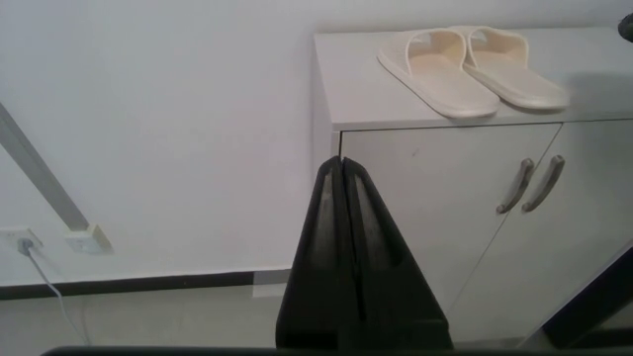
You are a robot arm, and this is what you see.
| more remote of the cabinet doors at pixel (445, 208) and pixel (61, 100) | pixel (61, 100) |
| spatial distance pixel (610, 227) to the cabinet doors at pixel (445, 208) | 14 inches |
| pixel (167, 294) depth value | 41 inches |
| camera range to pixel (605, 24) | 26 inches |
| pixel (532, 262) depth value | 24 inches |
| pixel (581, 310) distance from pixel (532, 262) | 18 inches |
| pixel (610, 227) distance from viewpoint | 22 inches |
